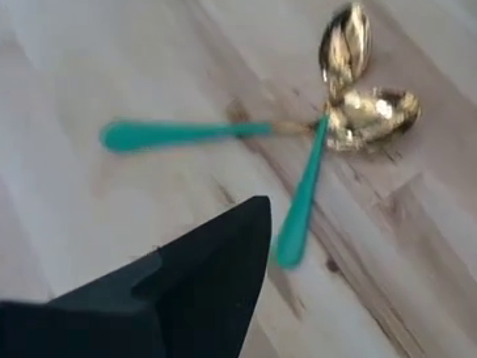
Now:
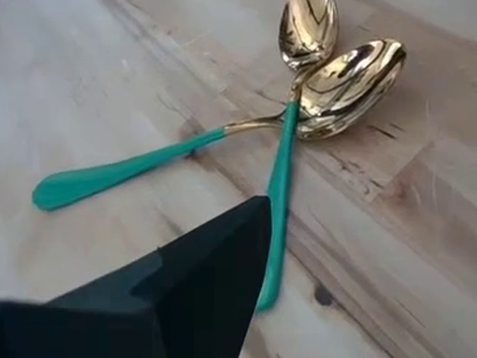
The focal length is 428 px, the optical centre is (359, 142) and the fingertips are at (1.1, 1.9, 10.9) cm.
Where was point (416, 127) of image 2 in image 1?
[411, 158]
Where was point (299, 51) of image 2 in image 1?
[334, 69]
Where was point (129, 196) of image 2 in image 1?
[187, 158]
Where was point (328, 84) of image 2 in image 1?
[357, 115]
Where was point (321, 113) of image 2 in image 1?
[349, 136]
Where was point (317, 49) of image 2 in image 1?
[349, 73]
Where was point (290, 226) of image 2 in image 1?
[314, 213]
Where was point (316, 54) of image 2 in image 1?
[347, 75]
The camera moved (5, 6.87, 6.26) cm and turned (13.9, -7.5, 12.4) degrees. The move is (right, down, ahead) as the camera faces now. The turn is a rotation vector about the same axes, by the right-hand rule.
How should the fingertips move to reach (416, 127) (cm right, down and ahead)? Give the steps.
Match in image 1: (411, 158)
Lens distortion: small
Corrected for the turn = (411, 158) rotated by (-13.9, 7.5, -12.4) degrees = (486, 247)
Disparity in y = 247 - 127 = 120 px
Pixels from centre = 247 - 142 = 105 px
Depth = (focal length * move down - pixels from centre * move ahead) / disparity = (428 * 6.87 - 105 * 6.26) / 120 = (2940.36 - 657.3) / 120 = 2283.06 / 120 = 19.0 cm
Right of the camera = (x - centre x) * depth / focal length = (416 - 359) * 19.0 / 428 = 2.5 cm
Down from the camera = (y - centre y) * depth / focal length = (127 - 142) * 19.0 / 428 = -0.7 cm
From the fingertips = (right, down, depth) - fingertips = (2.5, -0.7, 19.0) - (1.1, 1.9, 10.9) = (1.4, -2.6, 8.1) cm
Would the fingertips close on that exact spot? no
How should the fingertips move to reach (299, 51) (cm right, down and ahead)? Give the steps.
Match in image 1: (334, 69)
Lens distortion: small
Corrected for the turn = (334, 69) rotated by (-13.9, 7.5, -12.4) degrees = (386, 174)
Disparity in y = 174 - 51 = 123 px
Pixels from centre = 174 - 142 = 32 px
Depth = (focal length * move down - pixels from centre * move ahead) / disparity = (428 * 6.87 - 32 * 6.26) / 123 = (2940.36 - 200.32) / 123 = 2740.04 / 123 = 22.3 cm
Right of the camera = (x - centre x) * depth / focal length = (299 - 359) * 22.3 / 428 = -3.1 cm
Down from the camera = (y - centre y) * depth / focal length = (51 - 142) * 22.3 / 428 = -4.7 cm
From the fingertips = (right, down, depth) - fingertips = (-3.1, -4.7, 22.3) - (1.1, 1.9, 10.9) = (-4.2, -6.6, 11.4) cm
Would the fingertips close on that exact spot? no
